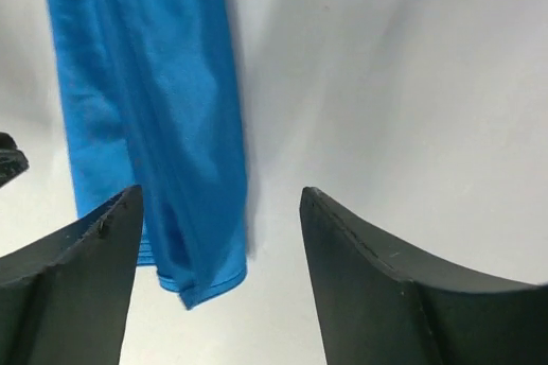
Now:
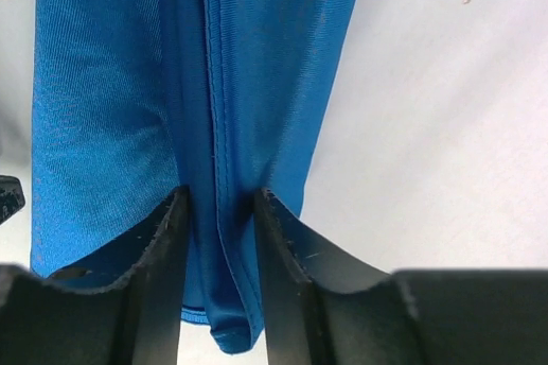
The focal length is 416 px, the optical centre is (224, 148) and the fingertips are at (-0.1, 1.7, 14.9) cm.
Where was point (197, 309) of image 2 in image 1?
[168, 277]
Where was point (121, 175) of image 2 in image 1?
[117, 168]
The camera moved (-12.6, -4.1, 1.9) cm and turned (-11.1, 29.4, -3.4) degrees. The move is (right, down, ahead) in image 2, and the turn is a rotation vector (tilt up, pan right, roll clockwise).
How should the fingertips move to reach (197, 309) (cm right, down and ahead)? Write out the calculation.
Same point in image 1: (168, 277)
Lens distortion: small
With the camera's turn undone = (168, 277) rotated by (11.1, -29.4, 3.4) degrees = (-89, 200)
Shift in x = -89 − 197 = -286 px
Pixels from centre = -89 − 224 = -313 px
Depth = (focal length × move right − pixels from centre × move ahead) / shift = (416 × (-12.6) − (-313) × 1.9) / (-286) = (-5241.6 − (-594.7)) / (-286) = -4646.9 / (-286) = 16.2 cm
Right of the camera = (x − centre x) × depth / focal length = (197 − 224) × 16.2 / 416 = -1.1 cm
Down from the camera = (y − centre y) × depth / focal length = (309 − 148) × 16.2 / 416 = 6.3 cm
Offset = (right, down, depth) − fingertips = (-1.1, 6.3, 16.2) − (-0.1, 1.7, 14.9) = (-1.0, 4.6, 1.3) cm
Would the fingertips close on that exact spot? no
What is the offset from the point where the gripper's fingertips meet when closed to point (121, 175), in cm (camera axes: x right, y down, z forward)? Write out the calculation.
Same point in image 1: (117, 168)
Lens distortion: small
With the camera's turn undone = (117, 168) rotated by (11.1, -29.4, 3.4) degrees = (-178, 61)
Shift in x = -178 − 121 = -299 px
Pixels from centre = -178 − 224 = -402 px
Depth = (focal length × move right − pixels from centre × move ahead) / shift = (416 × (-12.6) − (-402) × 1.9) / (-299) = (-5241.6 − (-763.8)) / (-299) = -4477.8 / (-299) = 15.0 cm
Right of the camera = (x − centre x) × depth / focal length = (121 − 224) × 15.0 / 416 = -3.7 cm
Down from the camera = (y − centre y) × depth / focal length = (175 − 148) × 15.0 / 416 = 1.0 cm
Offset = (right, down, depth) − fingertips = (-3.7, 1.0, 15.0) − (-0.1, 1.7, 14.9) = (-3.6, -0.7, 0.1) cm
Would the fingertips close on that exact spot? maybe
